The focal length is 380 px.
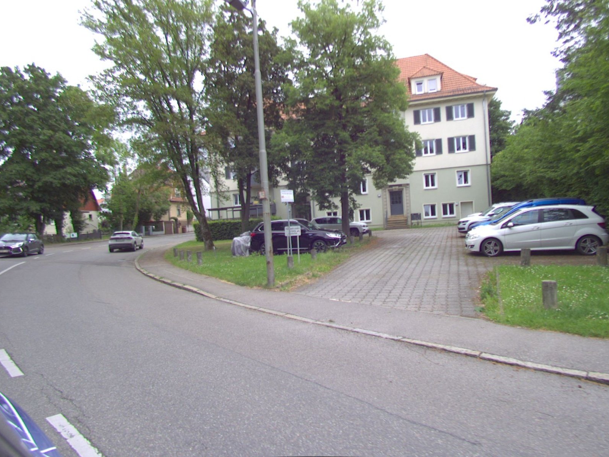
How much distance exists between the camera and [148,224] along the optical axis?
5898cm

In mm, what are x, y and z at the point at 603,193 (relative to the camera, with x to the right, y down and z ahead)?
(10632, -1197, 13084)

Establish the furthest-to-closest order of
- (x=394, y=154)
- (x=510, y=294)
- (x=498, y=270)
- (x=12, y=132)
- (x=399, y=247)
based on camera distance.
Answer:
1. (x=12, y=132)
2. (x=394, y=154)
3. (x=399, y=247)
4. (x=498, y=270)
5. (x=510, y=294)

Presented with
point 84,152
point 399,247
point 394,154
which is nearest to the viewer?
point 399,247

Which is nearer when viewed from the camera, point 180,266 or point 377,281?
point 377,281

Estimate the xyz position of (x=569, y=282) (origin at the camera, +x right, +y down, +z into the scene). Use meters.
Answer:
(4.99, 0.98, 6.95)

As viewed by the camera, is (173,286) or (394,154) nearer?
(173,286)

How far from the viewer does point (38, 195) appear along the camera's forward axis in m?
36.2

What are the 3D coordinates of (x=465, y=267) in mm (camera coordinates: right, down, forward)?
(4618, 1094, 10715)

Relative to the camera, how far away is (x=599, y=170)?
1140 centimetres

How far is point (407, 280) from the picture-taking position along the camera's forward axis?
9.61 m

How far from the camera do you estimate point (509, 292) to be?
7.09 meters

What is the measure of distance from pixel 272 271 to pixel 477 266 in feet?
19.9

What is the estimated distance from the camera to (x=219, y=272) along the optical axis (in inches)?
488

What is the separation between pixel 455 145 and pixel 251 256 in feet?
79.0

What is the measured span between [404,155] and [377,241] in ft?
18.4

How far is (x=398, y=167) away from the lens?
1903 centimetres

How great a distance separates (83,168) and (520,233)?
38.0m

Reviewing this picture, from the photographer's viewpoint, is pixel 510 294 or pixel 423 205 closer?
pixel 510 294

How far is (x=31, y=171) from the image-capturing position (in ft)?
116

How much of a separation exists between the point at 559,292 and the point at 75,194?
45.5 metres

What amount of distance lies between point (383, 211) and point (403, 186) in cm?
292

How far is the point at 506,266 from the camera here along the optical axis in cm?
926
